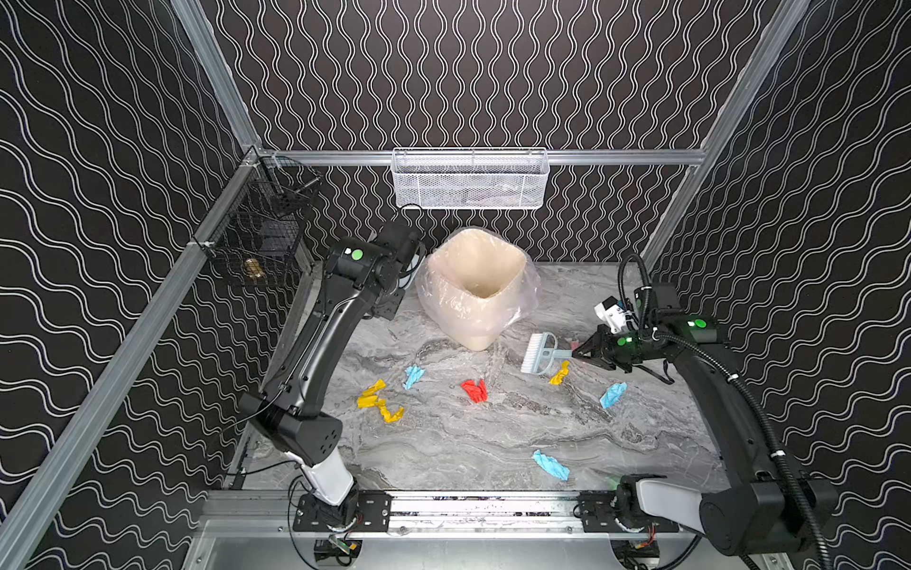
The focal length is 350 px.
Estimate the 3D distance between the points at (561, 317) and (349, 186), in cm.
74.8
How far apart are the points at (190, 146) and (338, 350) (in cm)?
59.6
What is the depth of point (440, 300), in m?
0.834
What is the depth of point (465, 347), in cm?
100.9
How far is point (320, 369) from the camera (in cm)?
44.9
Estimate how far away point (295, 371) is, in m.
0.438
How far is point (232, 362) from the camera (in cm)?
86.6
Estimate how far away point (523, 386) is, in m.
0.948
